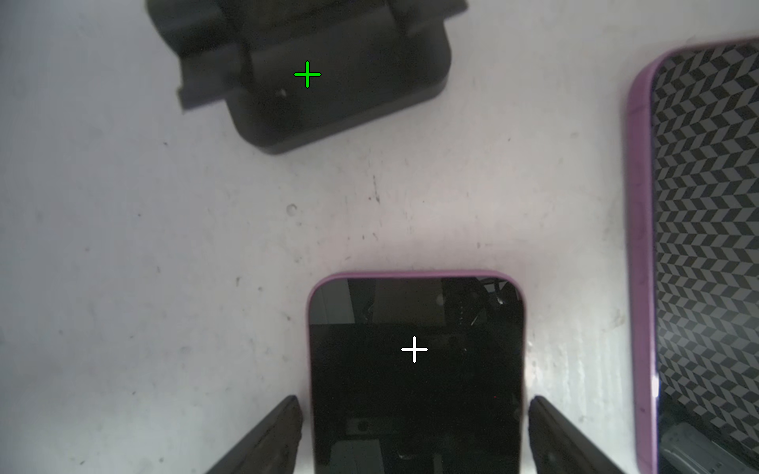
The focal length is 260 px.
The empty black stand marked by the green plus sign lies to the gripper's left.
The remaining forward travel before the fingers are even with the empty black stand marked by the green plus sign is 33 mm.
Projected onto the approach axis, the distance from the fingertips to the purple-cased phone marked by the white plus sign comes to 7 mm.
